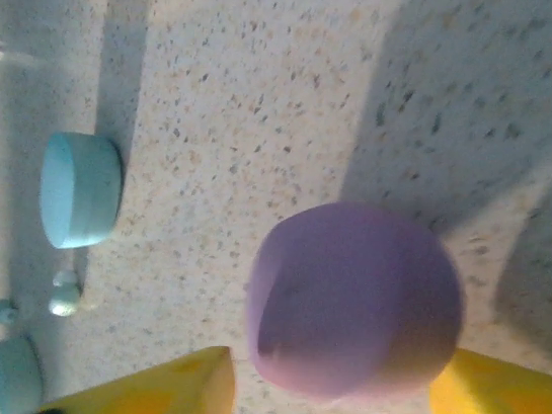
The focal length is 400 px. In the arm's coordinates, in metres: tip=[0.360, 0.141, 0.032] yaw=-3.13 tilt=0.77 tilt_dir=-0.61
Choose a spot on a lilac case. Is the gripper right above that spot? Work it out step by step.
Lilac case: at (349, 297)
Where the gripper would land: (331, 367)
Error right in the picture: about 0.012 m
Error up in the picture: about 0.021 m
Picture right, in the arm's axes = (cos(yaw), sin(yaw)) = (cos(-3.13), sin(-3.13)) = (-1.000, -0.012)
Picture up, in the arm's axes = (-sin(yaw), cos(yaw)) = (0.012, -1.000)
Move = error right * picture right + error up * picture up = 0.012 * (-1.000, -0.012) + 0.021 * (0.012, -1.000) = (-0.012, -0.021) m
New position = tip + move = (0.360, 0.141) + (-0.012, -0.021) = (0.348, 0.120) m
Length of the move = sqrt((-0.012)^2 + (-0.021)^2) = 0.024 m
Lined up (within 0.02 m)? 0.024 >= 0.02, so no
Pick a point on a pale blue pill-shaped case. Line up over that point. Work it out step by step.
Pale blue pill-shaped case: at (81, 188)
Where the gripper would land: (331, 367)
Error right in the picture: about -0.144 m
Error up in the picture: about 0.047 m
Picture right, in the arm's axes = (cos(yaw), sin(yaw)) = (cos(-3.13), sin(-3.13)) = (-1.000, -0.012)
Picture up, in the arm's axes = (-sin(yaw), cos(yaw)) = (0.012, -1.000)
Move = error right * picture right + error up * picture up = -0.144 * (-1.000, -0.012) + 0.047 * (0.012, -1.000) = (0.145, -0.045) m
New position = tip + move = (0.360, 0.141) + (0.145, -0.045) = (0.505, 0.096) m
Length of the move = sqrt(0.145^2 + (-0.045)^2) = 0.152 m
Already lined up (within 0.02 m)? 0.152 >= 0.02, so no
